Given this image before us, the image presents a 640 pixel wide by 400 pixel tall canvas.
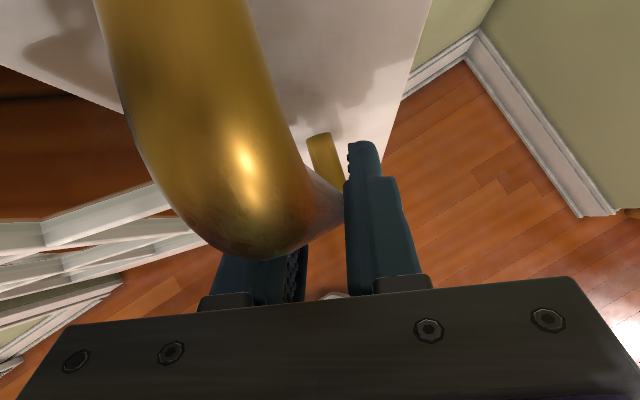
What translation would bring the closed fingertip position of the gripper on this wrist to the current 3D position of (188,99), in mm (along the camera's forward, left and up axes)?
(-120, 14, 0)

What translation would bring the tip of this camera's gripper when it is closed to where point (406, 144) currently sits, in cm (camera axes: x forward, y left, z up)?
(96.8, -25.6, 15.7)

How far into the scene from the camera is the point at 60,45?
0.249 ft

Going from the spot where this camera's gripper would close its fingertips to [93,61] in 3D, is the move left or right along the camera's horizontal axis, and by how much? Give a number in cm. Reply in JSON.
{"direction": "left", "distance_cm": 5.3}

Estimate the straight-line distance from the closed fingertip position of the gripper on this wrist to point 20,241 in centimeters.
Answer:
31.3

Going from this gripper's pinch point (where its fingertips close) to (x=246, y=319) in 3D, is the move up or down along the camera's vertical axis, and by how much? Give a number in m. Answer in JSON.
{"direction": "down", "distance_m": 0.031}

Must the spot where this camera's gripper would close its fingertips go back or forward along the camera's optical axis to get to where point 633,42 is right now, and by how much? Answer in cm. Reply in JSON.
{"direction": "forward", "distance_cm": 45.6}

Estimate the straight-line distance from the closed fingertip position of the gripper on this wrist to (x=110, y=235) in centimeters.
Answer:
37.6

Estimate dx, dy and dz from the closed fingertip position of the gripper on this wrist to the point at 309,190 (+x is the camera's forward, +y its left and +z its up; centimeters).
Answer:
(-10.7, 0.4, -0.8)

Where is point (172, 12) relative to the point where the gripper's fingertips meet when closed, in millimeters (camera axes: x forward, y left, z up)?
(-119, 16, 8)

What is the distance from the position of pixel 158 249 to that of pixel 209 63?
3.239 ft

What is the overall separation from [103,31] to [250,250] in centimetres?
2.7

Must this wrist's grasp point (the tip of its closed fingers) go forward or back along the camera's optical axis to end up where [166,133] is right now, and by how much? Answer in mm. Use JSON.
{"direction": "back", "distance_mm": 119}

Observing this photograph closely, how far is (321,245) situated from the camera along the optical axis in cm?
114.2

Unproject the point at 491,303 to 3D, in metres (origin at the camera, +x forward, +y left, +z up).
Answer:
(0.061, -0.028, -0.017)

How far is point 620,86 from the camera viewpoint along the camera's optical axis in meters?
0.69

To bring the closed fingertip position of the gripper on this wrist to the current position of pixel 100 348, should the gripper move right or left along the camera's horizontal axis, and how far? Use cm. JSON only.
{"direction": "left", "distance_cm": 4.2}

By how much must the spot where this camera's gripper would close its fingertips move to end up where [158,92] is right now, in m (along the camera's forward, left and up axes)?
(-0.120, 0.017, 0.000)

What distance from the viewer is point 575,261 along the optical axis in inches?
41.52

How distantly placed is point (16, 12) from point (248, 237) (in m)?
0.06
